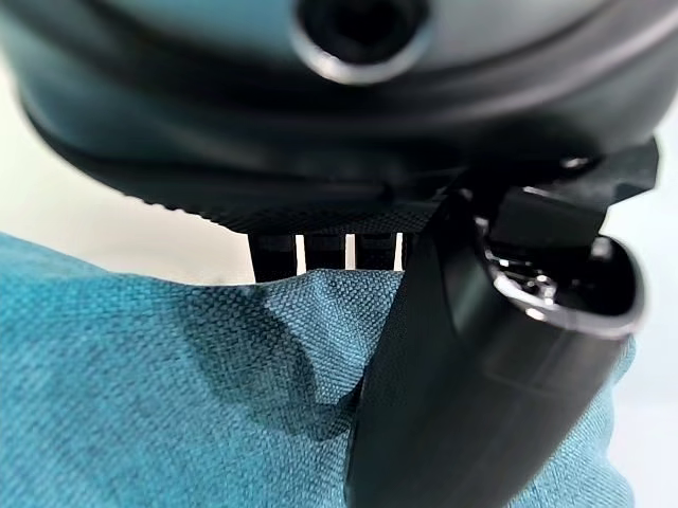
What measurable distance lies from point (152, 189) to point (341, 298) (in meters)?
0.054

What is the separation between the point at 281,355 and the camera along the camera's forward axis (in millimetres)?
89

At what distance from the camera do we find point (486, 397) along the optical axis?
0.060 m

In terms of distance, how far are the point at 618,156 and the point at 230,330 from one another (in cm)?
9.7

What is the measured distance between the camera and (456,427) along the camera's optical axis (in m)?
0.066

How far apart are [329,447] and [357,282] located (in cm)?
4.7

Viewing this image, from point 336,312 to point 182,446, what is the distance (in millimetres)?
55

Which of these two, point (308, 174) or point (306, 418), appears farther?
point (306, 418)

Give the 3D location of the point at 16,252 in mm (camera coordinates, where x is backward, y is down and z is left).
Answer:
(-83, -4, 89)

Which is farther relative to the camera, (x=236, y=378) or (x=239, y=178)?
(x=236, y=378)

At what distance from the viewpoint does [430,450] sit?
7.1cm

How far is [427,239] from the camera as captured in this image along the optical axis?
7.0cm

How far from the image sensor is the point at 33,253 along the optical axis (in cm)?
8.7

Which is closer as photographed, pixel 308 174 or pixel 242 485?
pixel 308 174

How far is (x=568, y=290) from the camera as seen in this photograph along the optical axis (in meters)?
0.063

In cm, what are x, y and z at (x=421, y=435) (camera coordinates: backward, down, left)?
(-7.2, 3.8, -1.5)

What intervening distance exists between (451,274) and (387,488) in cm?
5.9

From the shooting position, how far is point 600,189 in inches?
2.45

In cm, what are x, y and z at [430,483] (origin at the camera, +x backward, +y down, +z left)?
(-7.4, 5.0, -1.7)

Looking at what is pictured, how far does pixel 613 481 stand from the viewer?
0.123 m

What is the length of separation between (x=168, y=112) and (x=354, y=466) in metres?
0.089
